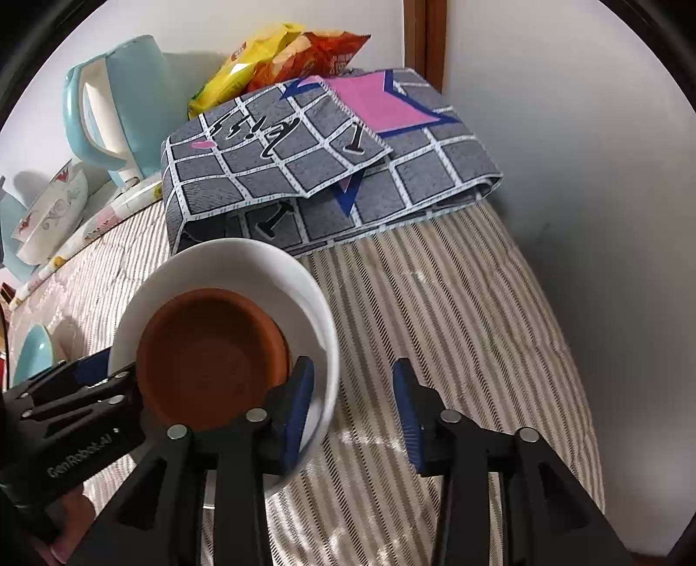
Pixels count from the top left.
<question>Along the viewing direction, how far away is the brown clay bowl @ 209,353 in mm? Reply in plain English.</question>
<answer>The camera is separated from the brown clay bowl @ 209,353 by 110 mm.</answer>
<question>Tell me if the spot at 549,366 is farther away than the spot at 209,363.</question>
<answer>yep</answer>
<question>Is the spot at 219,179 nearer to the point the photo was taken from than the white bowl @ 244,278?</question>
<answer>nope</answer>
